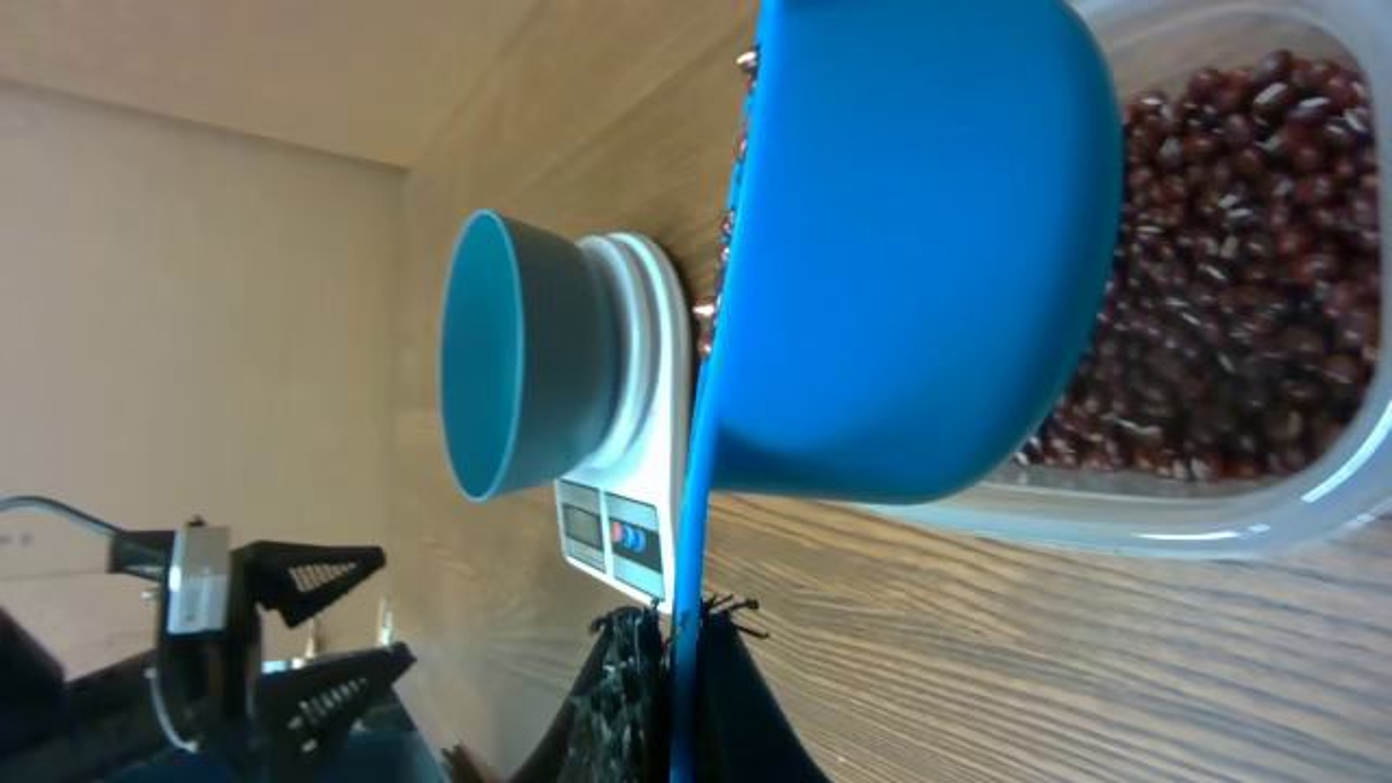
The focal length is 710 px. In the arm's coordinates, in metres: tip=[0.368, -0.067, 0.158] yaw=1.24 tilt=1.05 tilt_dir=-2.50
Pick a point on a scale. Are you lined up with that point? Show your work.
Scale: pixel (620, 492)
Where the gripper would land if lowered vertically: (1199, 547)
Offset right in the picture ≈ -0.299 m
Offset up in the picture ≈ -0.001 m
Picture right, in the arm's axes = (cos(yaw), sin(yaw)) = (cos(1.24), sin(1.24)) = (0.325, 0.946)
Picture up, in the arm's axes = (-sin(yaw), cos(yaw)) = (-0.946, 0.325)
Move = offset right × picture right + offset up × picture up = -0.299 × (0.325, 0.946) + (-0.001) × (-0.946, 0.325) = (-0.096, -0.283) m
Goal = tip + move = (0.368, -0.067) + (-0.096, -0.283) = (0.272, -0.350) m
Length of the move = √((-0.096)² + (-0.283)²) = 0.299 m
Lined up (within 0.02 m)? 0.299 ≥ 0.02, so no
